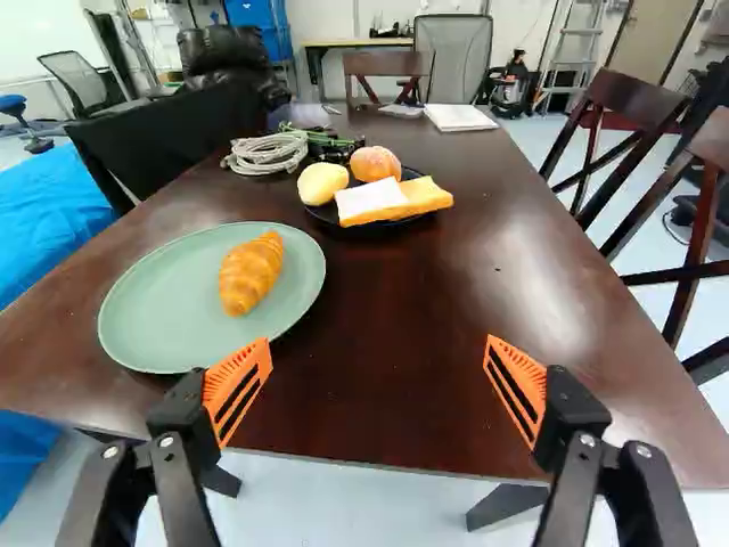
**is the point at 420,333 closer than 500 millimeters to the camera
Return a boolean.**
True

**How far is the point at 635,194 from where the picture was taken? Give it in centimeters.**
205.8 centimeters.

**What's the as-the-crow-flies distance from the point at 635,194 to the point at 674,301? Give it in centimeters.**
222.6 centimeters.

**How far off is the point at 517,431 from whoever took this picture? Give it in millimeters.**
223 millimeters.

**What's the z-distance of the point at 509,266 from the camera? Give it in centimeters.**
37.4 centimeters.

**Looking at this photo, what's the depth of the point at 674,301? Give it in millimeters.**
515 millimeters.

